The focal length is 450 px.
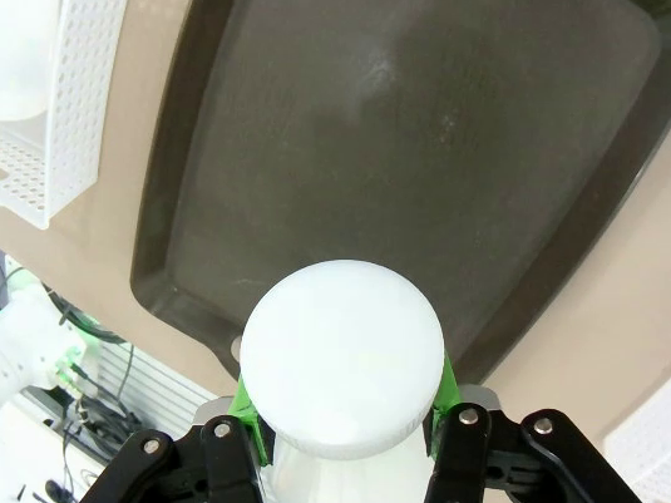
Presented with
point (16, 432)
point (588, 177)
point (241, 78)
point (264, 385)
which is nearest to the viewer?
point (264, 385)

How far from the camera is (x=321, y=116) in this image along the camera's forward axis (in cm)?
27.6

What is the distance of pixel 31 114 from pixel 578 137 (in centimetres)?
38.1

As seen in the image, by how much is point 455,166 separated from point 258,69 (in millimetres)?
138

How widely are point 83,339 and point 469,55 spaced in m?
0.717

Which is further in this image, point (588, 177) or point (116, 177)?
point (116, 177)

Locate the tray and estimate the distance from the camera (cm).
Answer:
(439, 111), 25.6 cm

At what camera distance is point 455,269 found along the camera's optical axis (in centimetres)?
30.2

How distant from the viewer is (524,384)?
1.106 feet

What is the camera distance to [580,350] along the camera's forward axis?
309 millimetres

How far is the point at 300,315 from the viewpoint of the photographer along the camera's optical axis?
0.373ft

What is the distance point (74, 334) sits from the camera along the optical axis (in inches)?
26.33

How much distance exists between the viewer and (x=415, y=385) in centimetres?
10.3

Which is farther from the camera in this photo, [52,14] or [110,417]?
[110,417]

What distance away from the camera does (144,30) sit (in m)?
0.279

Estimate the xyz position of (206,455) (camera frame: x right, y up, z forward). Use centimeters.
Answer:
(-3.0, -4.7, 9.5)

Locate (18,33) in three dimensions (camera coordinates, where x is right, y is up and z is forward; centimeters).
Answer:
(-23.0, 15.9, 24.5)

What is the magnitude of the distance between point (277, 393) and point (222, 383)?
356 mm
